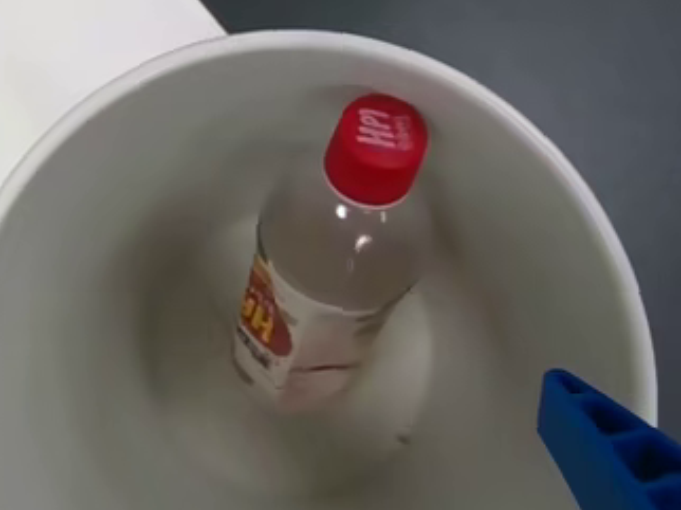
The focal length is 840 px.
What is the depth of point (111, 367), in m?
0.388
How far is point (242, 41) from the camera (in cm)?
26.4
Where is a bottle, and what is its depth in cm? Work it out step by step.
Pixel: (330, 257)
Edge pixels: (264, 207), (402, 294)
Apparent size = √((402 - 264)² + (294 - 207)²) = 163 px
True size ≈ 6.2 cm
Depth = focal length × true size / apparent size = 840 × 6.2 / 163 = 32.0 cm
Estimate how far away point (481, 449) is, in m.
0.339
